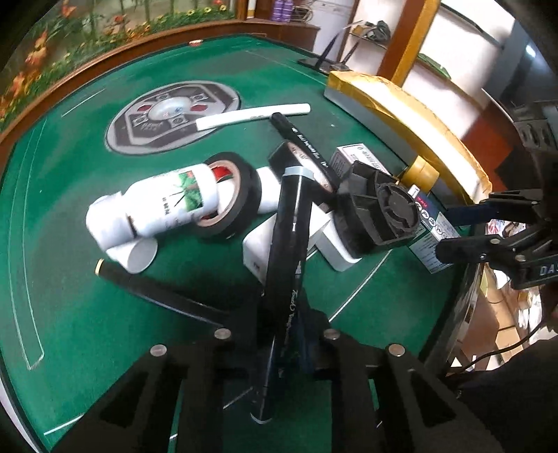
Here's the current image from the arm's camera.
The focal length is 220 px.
[request] Range to the long black marker pen at (x=289, y=244)? No need to be exact.
[reply] 10 cm.
[request] How far away from the viewer does pixel (x=232, y=415) sit? No need to be exact.
[reply] 10 cm.
[request] From where the camera stands, is pixel (x=346, y=253) or pixel (x=227, y=107) closer?
[reply] Pixel (x=346, y=253).
[request] Which would the camera see as farther away: pixel (x=326, y=147) or pixel (x=393, y=256)?
[reply] Pixel (x=326, y=147).
[request] Is the gap between the camera and pixel (x=241, y=126) smaller than 50 cm?
[reply] Yes.
